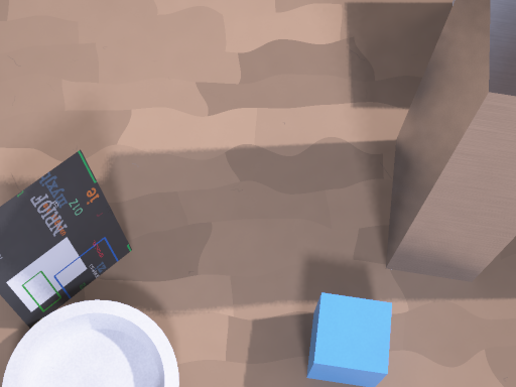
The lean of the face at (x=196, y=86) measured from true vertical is 90 deg.
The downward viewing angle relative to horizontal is 64 deg.
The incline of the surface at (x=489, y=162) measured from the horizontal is 90 deg.
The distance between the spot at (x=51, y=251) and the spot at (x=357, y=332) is 11 cm.
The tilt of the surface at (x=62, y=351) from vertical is 90 deg.
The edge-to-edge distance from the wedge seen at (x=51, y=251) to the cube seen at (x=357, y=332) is 7 cm.
